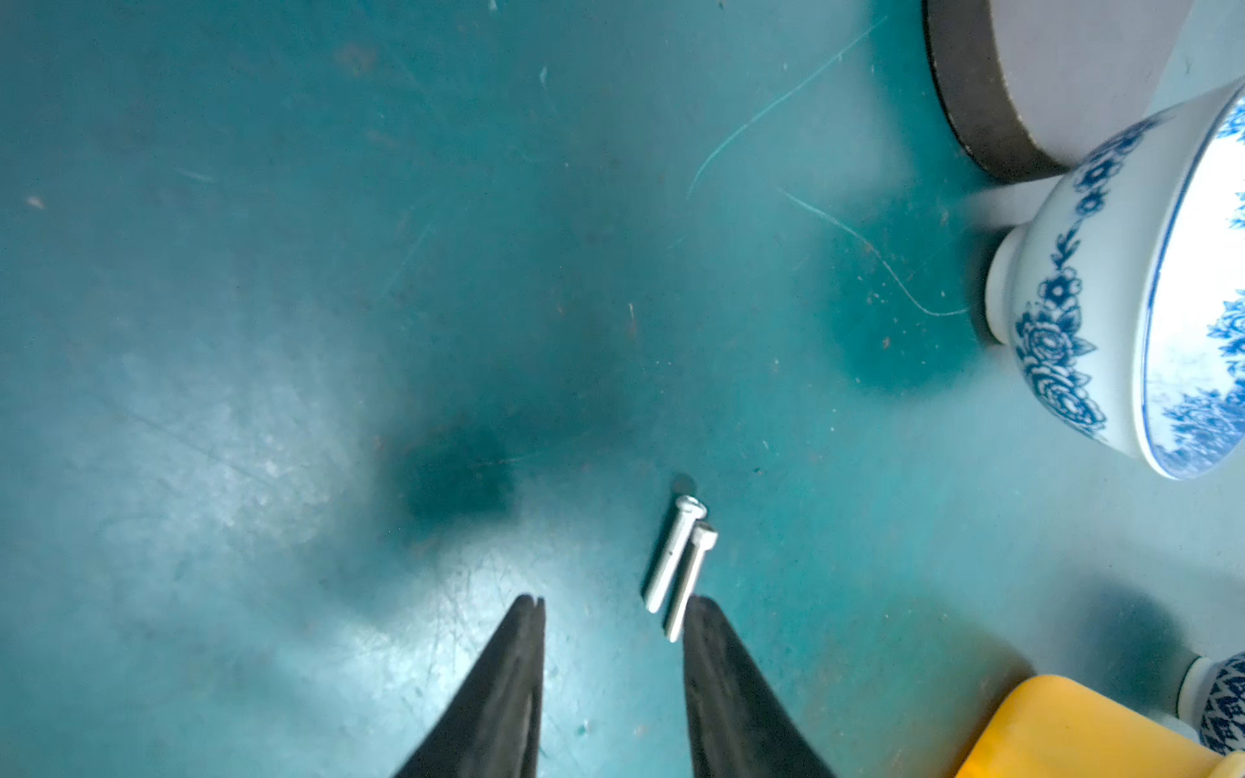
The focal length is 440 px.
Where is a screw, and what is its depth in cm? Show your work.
Pixel: (702, 539)
Edge pixels: (666, 633), (708, 524)
Span in pixels = √((708 − 666)² + (633 − 524)²) = 117 px
Physical span ≈ 3.4 cm
Distance = focal length × physical span / span in pixels = 440 × 3.4 / 117 = 12.8 cm
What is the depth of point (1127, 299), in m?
0.115
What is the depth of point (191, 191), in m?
0.081
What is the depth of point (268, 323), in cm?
8.8
